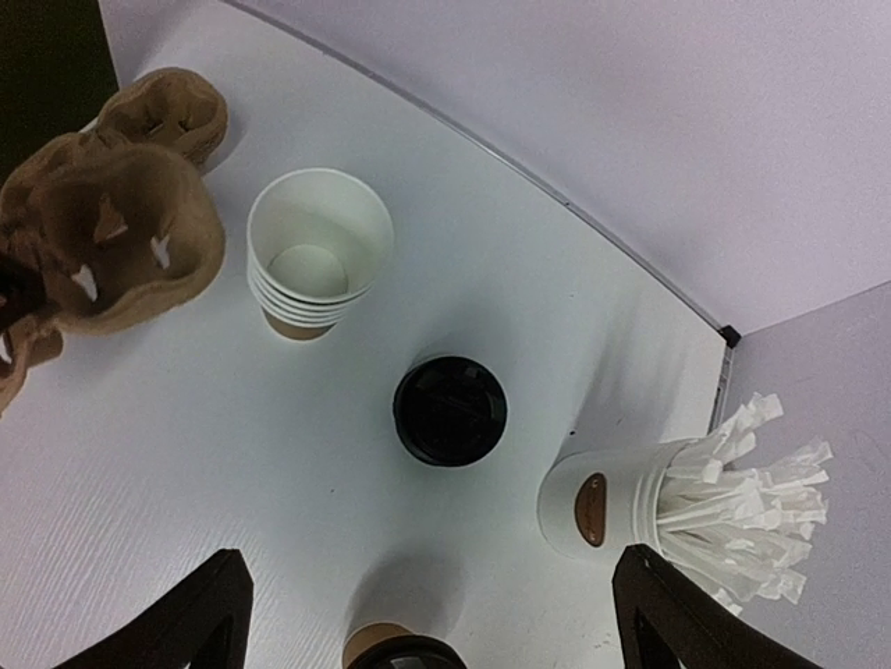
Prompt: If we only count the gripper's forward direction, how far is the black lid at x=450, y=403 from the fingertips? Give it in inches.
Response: 9.9 in

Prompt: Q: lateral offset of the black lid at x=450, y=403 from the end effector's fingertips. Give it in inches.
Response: 0.6 in right

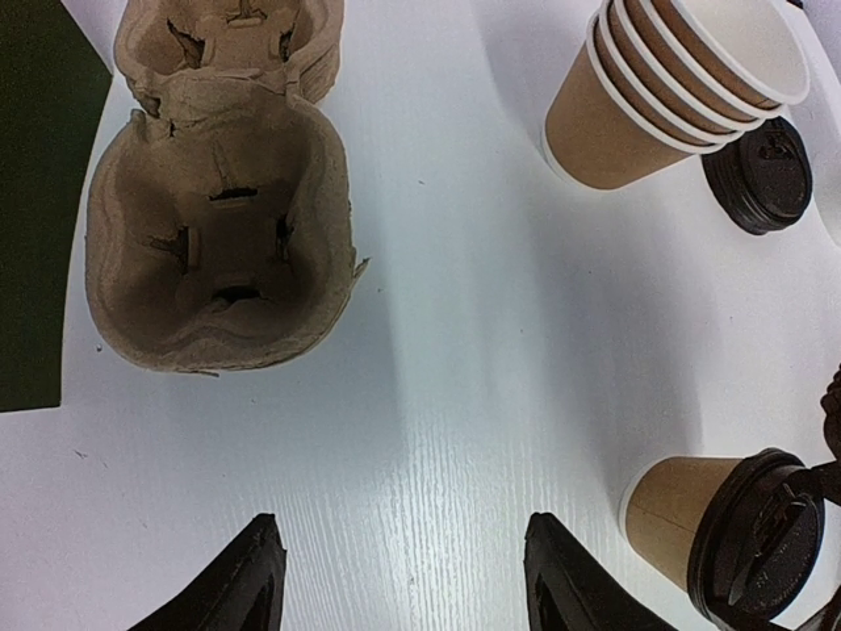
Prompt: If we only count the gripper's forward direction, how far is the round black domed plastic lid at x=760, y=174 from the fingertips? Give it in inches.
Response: 7.4 in

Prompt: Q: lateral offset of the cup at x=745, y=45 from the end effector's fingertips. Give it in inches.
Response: 4.8 in right

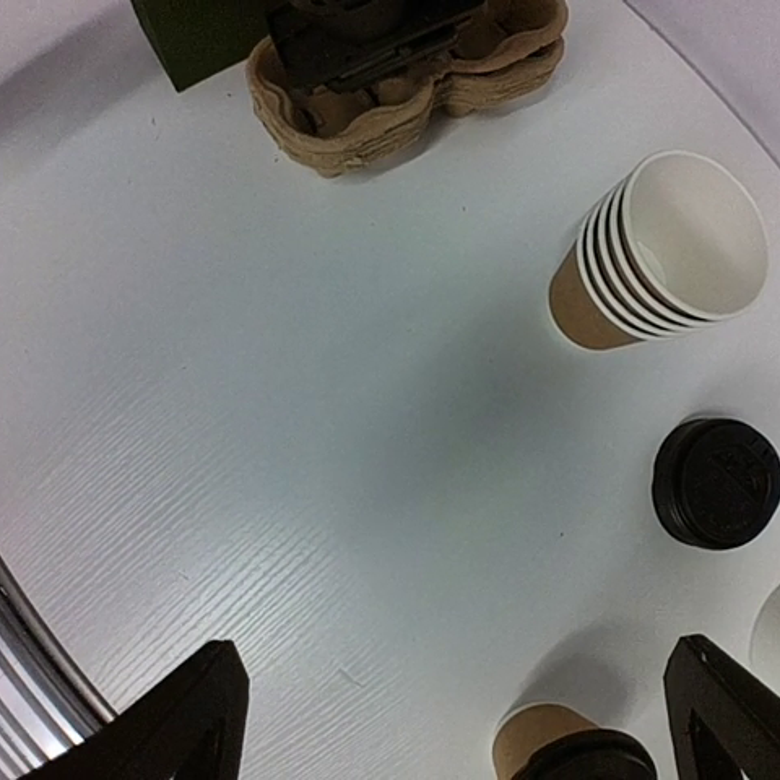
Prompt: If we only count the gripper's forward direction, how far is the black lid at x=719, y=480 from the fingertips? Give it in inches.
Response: 8.4 in

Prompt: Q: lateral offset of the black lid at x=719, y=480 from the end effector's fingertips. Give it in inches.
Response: 6.8 in right

